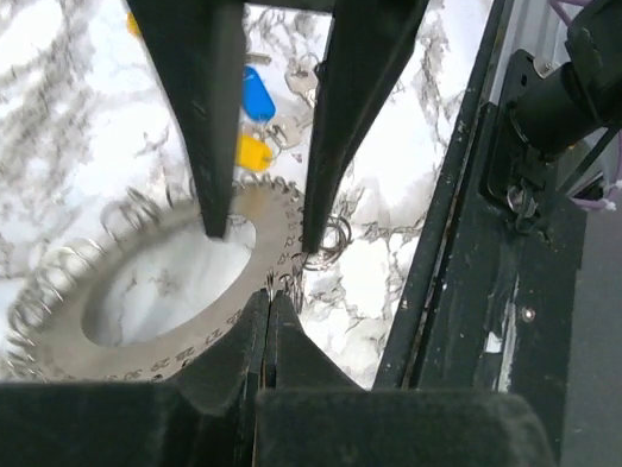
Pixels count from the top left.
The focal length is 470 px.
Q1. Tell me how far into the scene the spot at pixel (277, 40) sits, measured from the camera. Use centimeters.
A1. 36.3 centimeters.

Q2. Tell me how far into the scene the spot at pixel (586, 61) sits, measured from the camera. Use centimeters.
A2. 35.4 centimeters.

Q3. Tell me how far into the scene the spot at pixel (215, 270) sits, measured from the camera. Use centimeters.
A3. 27.4 centimeters.

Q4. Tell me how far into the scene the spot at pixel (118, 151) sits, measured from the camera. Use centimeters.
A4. 27.6 centimeters.

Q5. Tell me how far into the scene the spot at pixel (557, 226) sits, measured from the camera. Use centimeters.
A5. 41.6 centimeters.

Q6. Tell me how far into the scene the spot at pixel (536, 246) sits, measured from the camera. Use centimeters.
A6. 39.6 centimeters.

